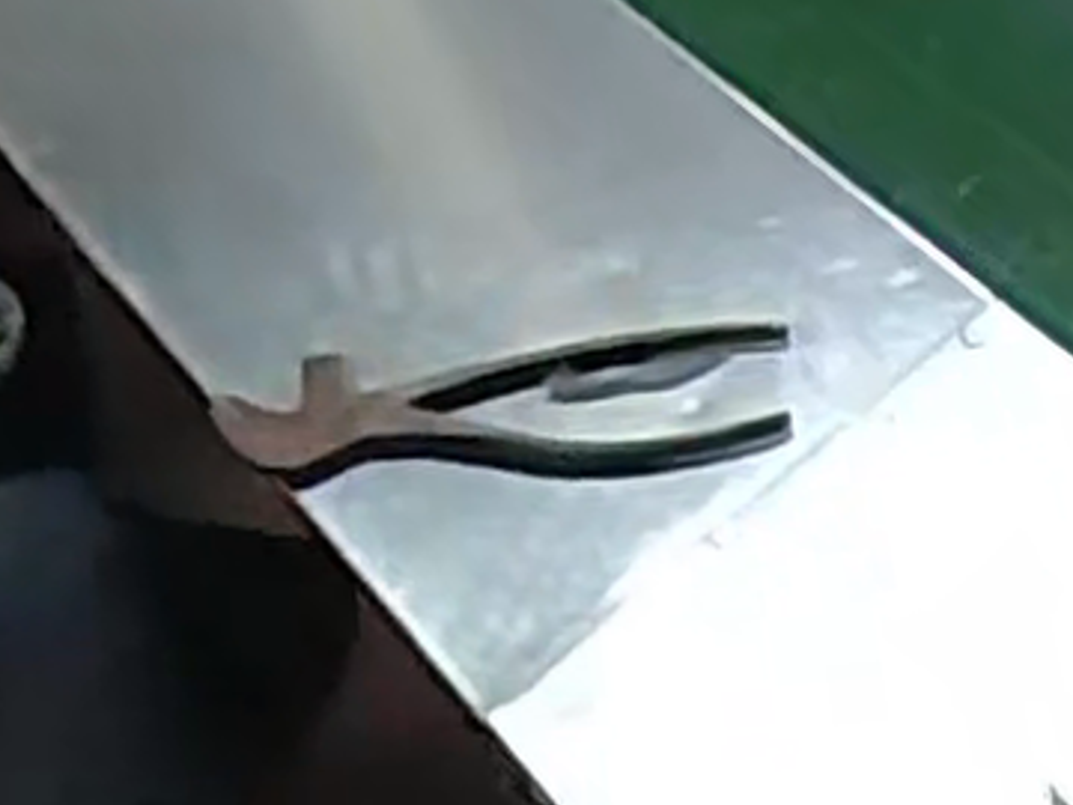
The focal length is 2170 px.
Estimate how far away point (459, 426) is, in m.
0.734
